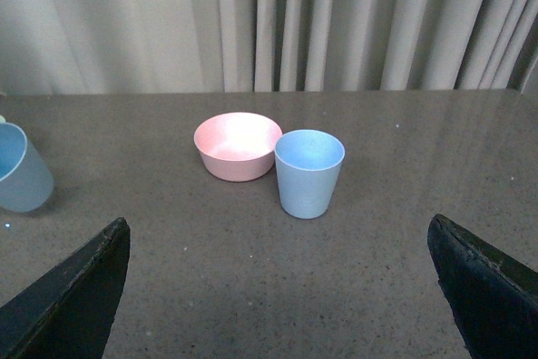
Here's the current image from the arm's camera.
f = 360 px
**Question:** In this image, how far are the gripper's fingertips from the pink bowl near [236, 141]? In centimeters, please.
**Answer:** 44.9 cm

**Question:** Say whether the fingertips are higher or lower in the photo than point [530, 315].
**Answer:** higher

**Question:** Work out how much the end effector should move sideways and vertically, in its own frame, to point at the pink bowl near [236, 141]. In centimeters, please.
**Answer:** left: 2.7 cm, then down: 20.0 cm

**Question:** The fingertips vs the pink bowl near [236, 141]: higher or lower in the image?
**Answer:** lower

